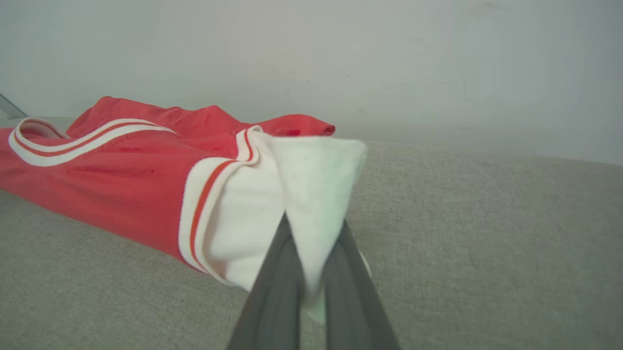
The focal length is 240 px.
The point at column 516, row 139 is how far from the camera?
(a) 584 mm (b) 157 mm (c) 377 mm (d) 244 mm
c
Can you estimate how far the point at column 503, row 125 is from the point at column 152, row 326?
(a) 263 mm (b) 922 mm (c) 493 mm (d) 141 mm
c
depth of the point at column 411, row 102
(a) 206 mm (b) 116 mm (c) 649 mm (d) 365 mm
d
